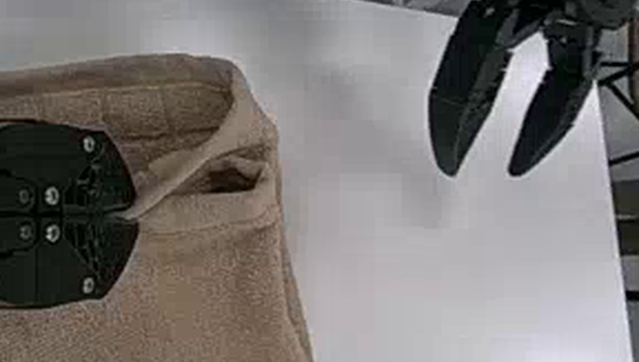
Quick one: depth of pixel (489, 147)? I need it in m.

0.474 m

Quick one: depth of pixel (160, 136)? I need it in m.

0.266 m

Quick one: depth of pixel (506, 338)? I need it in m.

0.458 m

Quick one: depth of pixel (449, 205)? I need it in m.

0.434 m

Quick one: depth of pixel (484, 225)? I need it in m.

0.459 m

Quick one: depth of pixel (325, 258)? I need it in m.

0.351 m

